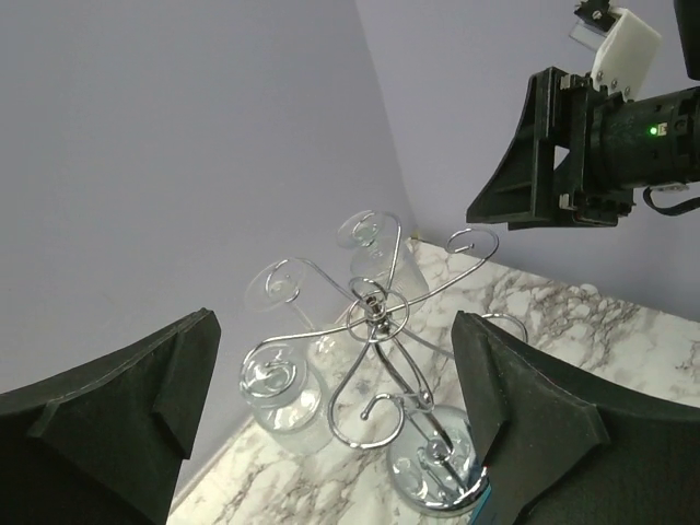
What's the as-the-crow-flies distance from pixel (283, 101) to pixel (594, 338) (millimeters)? about 584 mm
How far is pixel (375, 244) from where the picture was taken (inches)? about 17.2 in
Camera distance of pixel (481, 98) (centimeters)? about 64.2 cm
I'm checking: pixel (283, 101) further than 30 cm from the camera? yes
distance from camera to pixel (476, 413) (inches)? about 4.8 in
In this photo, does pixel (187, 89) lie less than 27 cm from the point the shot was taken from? no
